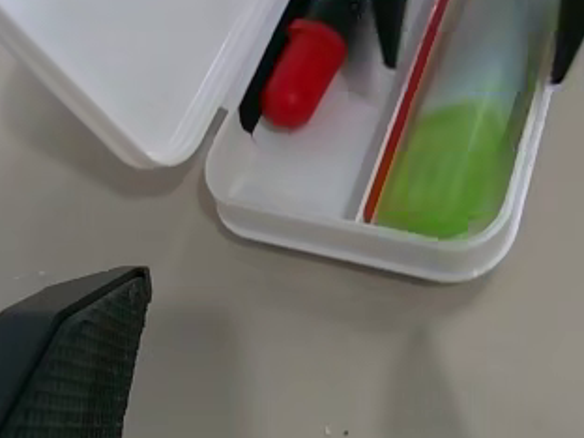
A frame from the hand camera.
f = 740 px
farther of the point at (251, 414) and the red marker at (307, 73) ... the red marker at (307, 73)
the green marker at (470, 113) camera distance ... 20.8 centimetres
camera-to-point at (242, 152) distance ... 23.0 centimetres
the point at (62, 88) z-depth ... 18.5 centimetres
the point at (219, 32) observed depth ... 23.1 centimetres
